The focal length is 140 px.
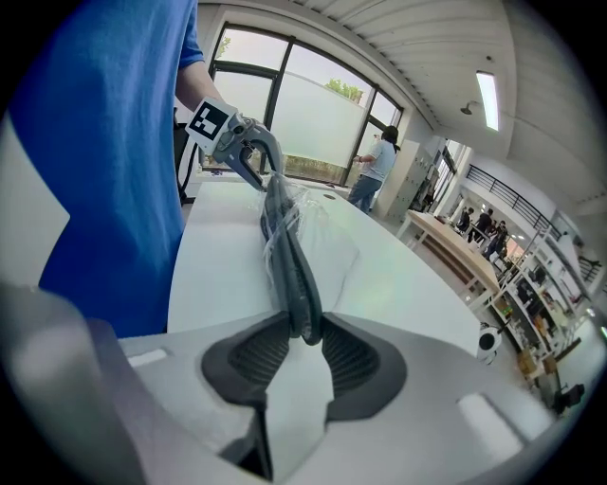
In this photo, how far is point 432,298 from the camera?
259mm

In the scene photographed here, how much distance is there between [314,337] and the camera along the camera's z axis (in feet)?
0.311

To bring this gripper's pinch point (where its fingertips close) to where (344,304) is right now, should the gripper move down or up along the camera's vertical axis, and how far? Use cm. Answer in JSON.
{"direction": "down", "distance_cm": 4.4}

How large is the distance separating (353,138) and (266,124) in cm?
162.5

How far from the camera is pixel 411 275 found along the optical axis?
12.24 inches

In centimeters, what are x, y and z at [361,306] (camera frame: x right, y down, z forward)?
(9.2, 10.5, 21.0)

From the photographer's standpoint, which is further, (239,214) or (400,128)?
(400,128)

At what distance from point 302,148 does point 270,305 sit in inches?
100.50

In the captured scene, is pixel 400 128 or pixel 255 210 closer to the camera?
pixel 255 210

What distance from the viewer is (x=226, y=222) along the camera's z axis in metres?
0.285

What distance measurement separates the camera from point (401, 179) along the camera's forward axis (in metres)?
2.472

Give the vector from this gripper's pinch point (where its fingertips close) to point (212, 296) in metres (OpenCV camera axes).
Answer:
(-0.111, 0.017, 0.052)

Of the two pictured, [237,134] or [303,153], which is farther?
[303,153]

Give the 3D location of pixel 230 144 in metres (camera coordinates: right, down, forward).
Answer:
(-0.130, -0.172, 0.207)

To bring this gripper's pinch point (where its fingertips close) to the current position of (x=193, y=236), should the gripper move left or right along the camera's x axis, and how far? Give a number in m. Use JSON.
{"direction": "left", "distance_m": 0.199}

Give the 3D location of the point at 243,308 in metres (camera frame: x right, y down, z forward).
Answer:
(-0.077, 0.083, 0.160)

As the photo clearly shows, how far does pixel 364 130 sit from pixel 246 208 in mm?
3020

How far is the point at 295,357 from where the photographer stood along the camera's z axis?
132 mm

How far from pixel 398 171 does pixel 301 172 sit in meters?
2.044

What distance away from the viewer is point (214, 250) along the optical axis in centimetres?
21.7

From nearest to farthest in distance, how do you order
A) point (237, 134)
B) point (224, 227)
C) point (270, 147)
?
1. point (237, 134)
2. point (270, 147)
3. point (224, 227)

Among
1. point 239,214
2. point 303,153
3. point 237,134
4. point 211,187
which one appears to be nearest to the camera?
point 237,134

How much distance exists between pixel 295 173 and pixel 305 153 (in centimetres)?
39.1

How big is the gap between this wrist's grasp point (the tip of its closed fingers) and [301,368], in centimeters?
8.5

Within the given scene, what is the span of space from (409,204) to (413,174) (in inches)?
33.58

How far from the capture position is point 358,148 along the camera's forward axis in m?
2.399

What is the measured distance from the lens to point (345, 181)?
2.803 meters
